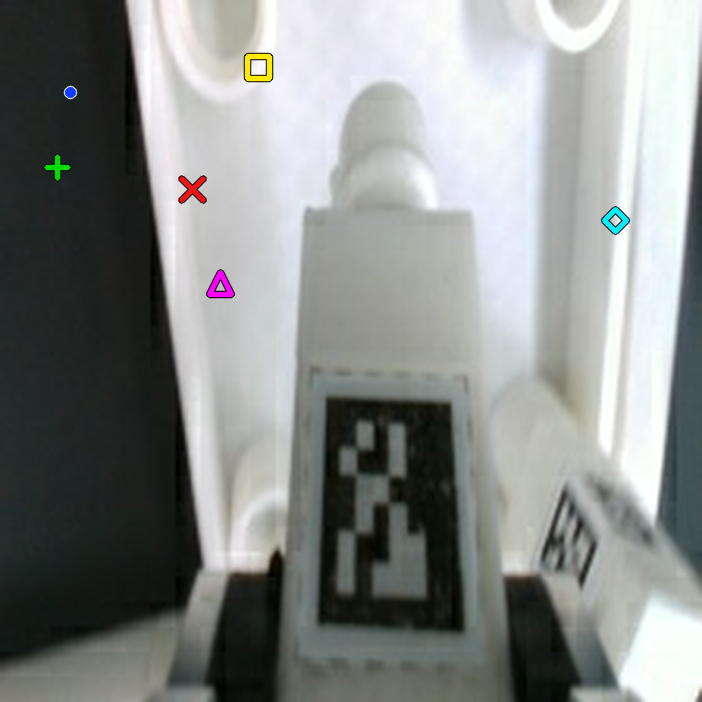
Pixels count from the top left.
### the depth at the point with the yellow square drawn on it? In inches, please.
6.7 inches

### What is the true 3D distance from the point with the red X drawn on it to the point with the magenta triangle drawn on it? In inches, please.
0.9 inches

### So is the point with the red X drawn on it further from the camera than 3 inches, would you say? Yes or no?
yes

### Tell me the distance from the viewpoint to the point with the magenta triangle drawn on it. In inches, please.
7.5 inches

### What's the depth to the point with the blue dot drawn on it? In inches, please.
6.7 inches

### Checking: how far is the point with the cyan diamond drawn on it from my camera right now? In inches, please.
7.2 inches

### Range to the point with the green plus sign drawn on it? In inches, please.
6.9 inches

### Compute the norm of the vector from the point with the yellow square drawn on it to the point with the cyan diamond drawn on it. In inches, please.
5.3 inches

